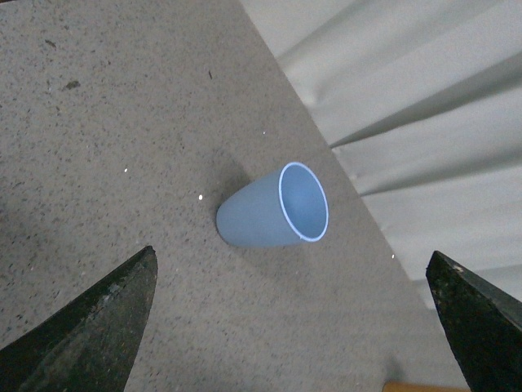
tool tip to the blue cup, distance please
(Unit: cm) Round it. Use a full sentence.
From the fingertips, the distance to the blue cup comes to 21 centimeters.

